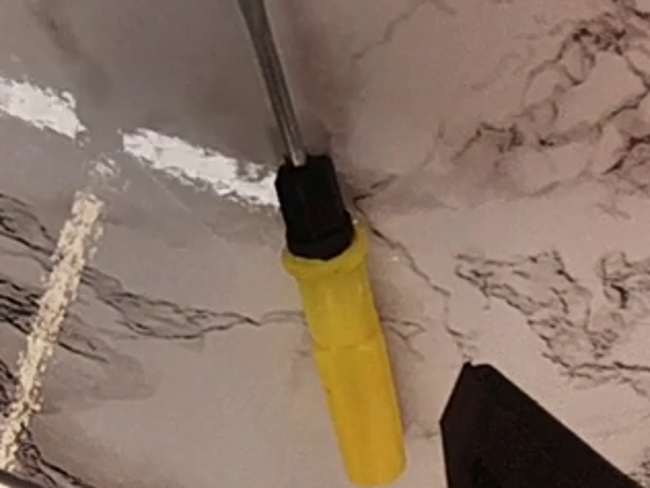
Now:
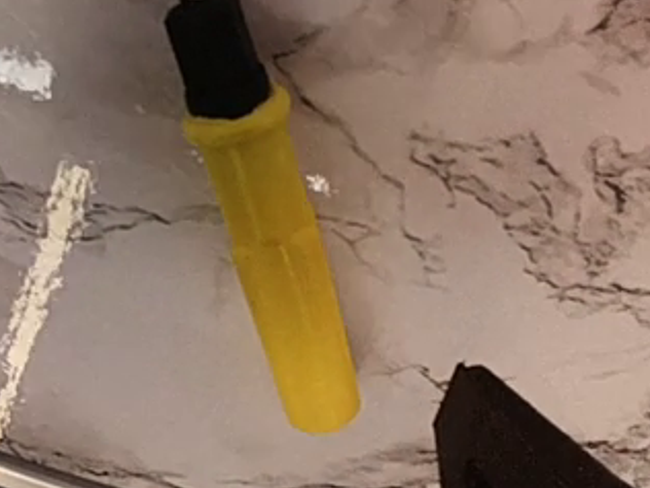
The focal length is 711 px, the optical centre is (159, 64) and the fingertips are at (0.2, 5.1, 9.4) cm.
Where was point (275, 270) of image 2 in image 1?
[348, 366]
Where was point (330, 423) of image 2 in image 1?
[381, 478]
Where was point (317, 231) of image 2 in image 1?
[382, 336]
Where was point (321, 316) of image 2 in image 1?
[382, 400]
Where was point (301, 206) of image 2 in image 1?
[372, 322]
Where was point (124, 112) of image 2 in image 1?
[228, 241]
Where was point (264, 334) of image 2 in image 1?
[334, 414]
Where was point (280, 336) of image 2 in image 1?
[347, 415]
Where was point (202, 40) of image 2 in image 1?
[304, 198]
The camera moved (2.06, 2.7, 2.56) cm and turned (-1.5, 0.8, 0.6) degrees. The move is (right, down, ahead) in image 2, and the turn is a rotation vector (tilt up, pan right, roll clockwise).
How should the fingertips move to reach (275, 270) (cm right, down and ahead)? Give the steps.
Same point in image 1: (348, 366)
Lens distortion: too large to triangulate
Estimated depth: about 12.3 cm
Right of the camera: about 2.1 cm
Down from the camera: about 3.7 cm
Offset = (right, down, depth) - fingertips = (2.1, 3.7, 12.3) - (0.2, 5.1, 9.4) = (1.9, -1.4, 2.9) cm
Between the fingers? no
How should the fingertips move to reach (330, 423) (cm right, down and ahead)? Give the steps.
Same point in image 1: (381, 478)
Lens distortion: too large to triangulate
Estimated depth: about 13.5 cm
Right of the camera: about 3.6 cm
Down from the camera: about 7.6 cm
Offset = (right, down, depth) - fingertips = (3.6, 7.6, 13.5) - (0.2, 5.1, 9.4) = (3.4, 2.5, 4.1) cm
Between the fingers? no
